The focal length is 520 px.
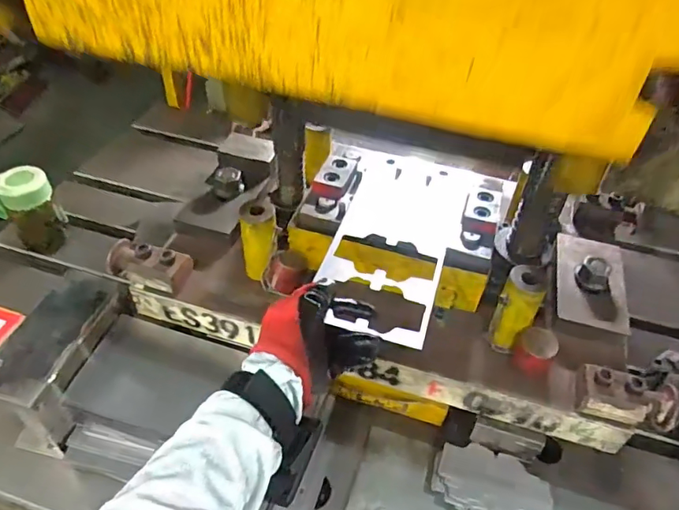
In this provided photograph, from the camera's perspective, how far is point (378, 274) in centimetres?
52.6

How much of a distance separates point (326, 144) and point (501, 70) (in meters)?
0.55

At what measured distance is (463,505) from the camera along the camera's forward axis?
0.54m

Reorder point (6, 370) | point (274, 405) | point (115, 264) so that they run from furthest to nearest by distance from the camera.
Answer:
1. point (115, 264)
2. point (6, 370)
3. point (274, 405)

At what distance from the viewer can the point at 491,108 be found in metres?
0.20

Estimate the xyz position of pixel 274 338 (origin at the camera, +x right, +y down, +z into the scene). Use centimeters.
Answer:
(-5.4, 6.9, 43.3)

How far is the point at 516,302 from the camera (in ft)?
1.74

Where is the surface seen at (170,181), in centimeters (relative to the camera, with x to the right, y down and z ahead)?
(-34.7, -15.0, 107.3)

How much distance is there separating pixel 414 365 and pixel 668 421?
0.25m

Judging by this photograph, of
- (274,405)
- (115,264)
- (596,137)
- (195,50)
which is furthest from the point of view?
(115,264)

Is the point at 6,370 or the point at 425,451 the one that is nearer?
the point at 6,370

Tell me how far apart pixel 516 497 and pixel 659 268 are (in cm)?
55.4

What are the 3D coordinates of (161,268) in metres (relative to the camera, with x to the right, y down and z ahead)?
(-0.205, 0.016, 0.602)

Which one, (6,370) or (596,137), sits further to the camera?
(6,370)

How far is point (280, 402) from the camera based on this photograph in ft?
1.30

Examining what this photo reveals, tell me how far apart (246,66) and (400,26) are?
0.236 feet

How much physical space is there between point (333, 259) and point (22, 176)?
0.54m

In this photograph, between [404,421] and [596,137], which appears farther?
[404,421]

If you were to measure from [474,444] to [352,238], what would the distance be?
0.904ft

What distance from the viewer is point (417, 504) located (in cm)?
57.5

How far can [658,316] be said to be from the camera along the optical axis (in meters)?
0.91

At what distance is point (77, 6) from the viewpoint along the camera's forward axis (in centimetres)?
23.6

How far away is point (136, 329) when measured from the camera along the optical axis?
607 millimetres
